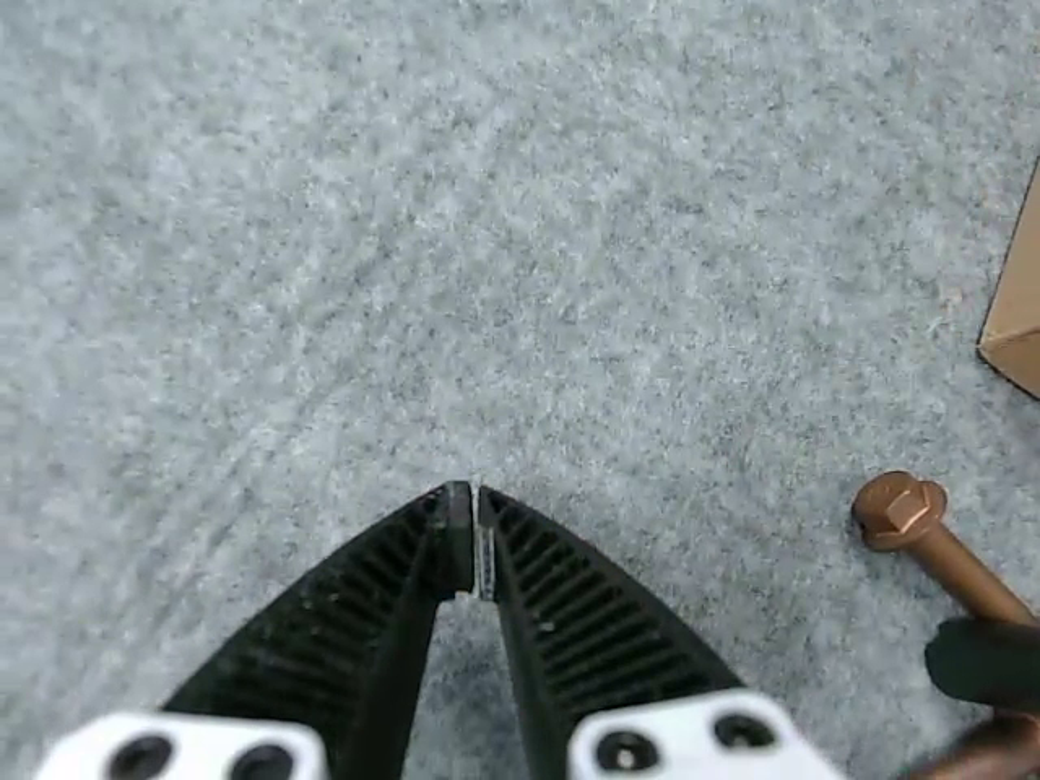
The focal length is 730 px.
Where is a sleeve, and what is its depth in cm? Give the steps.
Pixel: (983, 658)
Edge pixels: (979, 702), (991, 621)
Apparent span = √((991 - 979)² + (702 - 621)²) = 82 px
Actual span ≈ 1.6 cm
Depth = focal length · actual span / apparent span = 730 · 1.6 / 82 = 14.2 cm
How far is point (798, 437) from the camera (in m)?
0.170
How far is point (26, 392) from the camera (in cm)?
14.7
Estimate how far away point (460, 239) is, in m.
0.170
